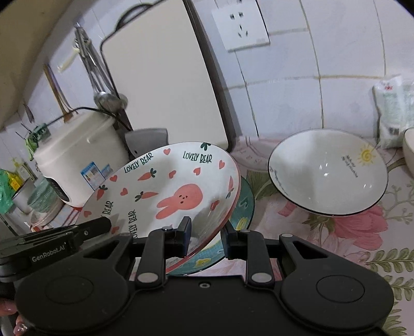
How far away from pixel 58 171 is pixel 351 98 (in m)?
0.673

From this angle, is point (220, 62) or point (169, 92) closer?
point (220, 62)

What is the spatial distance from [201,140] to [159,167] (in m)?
0.201

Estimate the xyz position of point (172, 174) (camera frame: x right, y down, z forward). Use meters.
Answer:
(-0.040, -0.006, 0.240)

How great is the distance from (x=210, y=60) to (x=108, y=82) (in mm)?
304

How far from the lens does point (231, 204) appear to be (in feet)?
0.440

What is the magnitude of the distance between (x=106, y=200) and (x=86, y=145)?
0.920 ft

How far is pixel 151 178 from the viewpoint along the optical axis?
0.811 ft

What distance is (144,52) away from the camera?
34.8cm

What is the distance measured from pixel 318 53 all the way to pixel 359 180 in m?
0.236

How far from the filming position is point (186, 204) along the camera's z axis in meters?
0.200

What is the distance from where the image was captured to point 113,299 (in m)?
0.043

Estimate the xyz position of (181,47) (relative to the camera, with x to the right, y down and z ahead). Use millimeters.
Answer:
(-46, -261, 316)

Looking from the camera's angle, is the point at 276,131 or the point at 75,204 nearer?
the point at 276,131

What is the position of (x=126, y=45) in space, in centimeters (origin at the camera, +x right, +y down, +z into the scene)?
(-18.7, -31.9, 35.2)

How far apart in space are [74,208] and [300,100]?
0.666 meters

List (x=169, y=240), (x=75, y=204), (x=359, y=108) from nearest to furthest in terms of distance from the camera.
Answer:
(x=169, y=240) → (x=359, y=108) → (x=75, y=204)

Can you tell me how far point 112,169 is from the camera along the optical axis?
49.8 cm

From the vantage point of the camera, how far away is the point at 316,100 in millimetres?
317

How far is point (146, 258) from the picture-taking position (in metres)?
0.070

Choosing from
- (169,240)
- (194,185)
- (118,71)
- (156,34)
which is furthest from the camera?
(118,71)

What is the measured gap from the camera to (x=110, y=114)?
468mm

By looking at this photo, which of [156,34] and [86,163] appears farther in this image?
[86,163]
